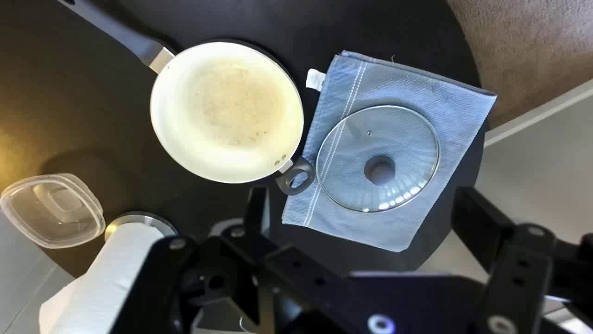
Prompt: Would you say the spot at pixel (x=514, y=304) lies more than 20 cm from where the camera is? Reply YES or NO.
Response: NO.

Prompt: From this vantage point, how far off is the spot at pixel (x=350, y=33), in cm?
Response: 60 cm.

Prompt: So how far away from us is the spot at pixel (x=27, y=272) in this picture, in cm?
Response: Looks like 114 cm.

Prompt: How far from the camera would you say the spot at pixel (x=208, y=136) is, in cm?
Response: Depth: 69 cm.

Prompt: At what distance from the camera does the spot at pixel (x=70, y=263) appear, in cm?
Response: Looks like 86 cm.

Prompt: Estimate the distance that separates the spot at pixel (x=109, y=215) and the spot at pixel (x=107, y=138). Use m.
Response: approx 0.20 m

